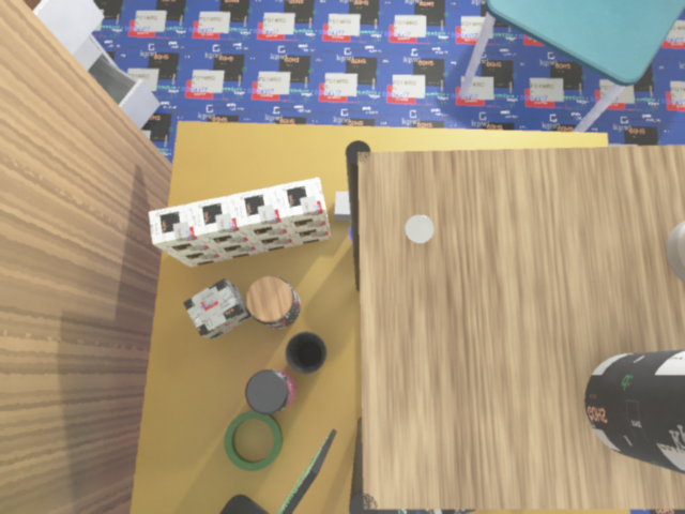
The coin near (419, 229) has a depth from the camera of 389 mm.
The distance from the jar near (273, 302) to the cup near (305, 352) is 145 mm.
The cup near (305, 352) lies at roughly 1009 mm from the camera.
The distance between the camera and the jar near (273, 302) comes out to 919 mm.
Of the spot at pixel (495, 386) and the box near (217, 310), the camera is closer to the spot at pixel (495, 386).
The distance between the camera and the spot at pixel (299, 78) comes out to 1874 mm.
